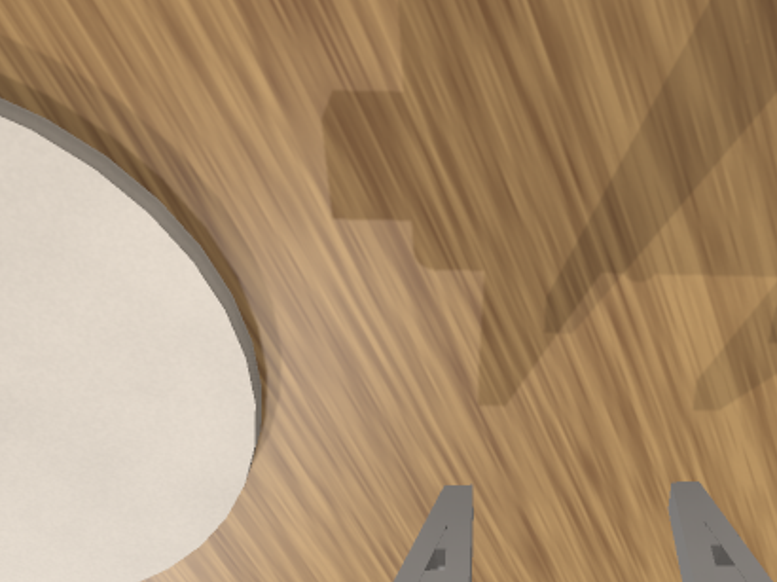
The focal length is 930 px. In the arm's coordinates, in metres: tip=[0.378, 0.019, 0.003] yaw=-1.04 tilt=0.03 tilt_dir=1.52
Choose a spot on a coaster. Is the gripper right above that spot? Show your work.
Coaster: at (57, 359)
Going straight down, the gripper lands at: (568, 438)
Error right in the image ≈ -0.078 m
Error up in the image ≈ 0.019 m
Image right, in the arm's axes = (cos(yaw), sin(yaw)) = (cos(-1.04), sin(-1.04)) = (0.506, -0.862)
Image up, in the arm's axes = (-sin(yaw), cos(yaw)) = (0.862, 0.506)
Move = error right * image right + error up * image up = -0.078 * (0.506, -0.862) + 0.019 * (0.862, 0.506) = (-0.023, 0.077) m
Target = tip + move = (0.378, 0.019) + (-0.023, 0.077) = (0.355, 0.096) m
Distance to move = sqrt((-0.023)^2 + 0.077^2) = 0.080 m
Lined up (within 0.02 m)? 0.080 >= 0.02, so no
